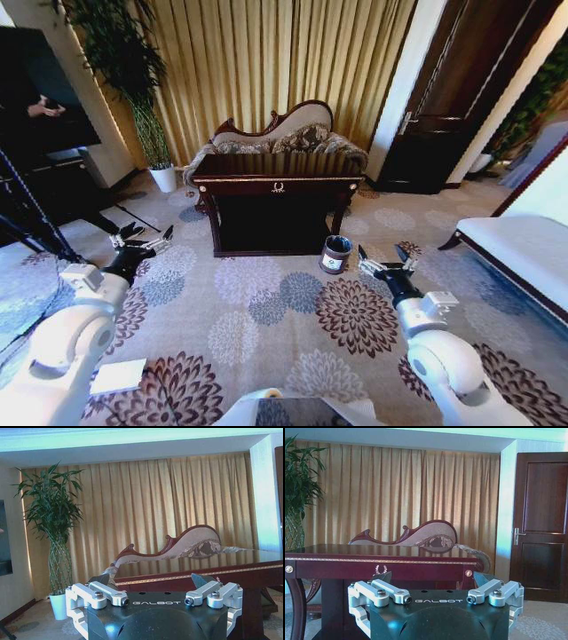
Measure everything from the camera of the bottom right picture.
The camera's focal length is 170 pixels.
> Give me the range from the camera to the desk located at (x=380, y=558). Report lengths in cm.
The desk located at (x=380, y=558) sits about 103.7 cm away.
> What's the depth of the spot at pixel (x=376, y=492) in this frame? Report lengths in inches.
Its depth is about 122.1 in.
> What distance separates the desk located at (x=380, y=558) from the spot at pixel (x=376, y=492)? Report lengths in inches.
About 91.8 in.
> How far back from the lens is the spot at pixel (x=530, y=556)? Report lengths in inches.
I'd say 93.0 in.
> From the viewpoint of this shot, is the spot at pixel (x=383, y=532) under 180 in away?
yep
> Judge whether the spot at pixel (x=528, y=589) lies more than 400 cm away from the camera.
nope
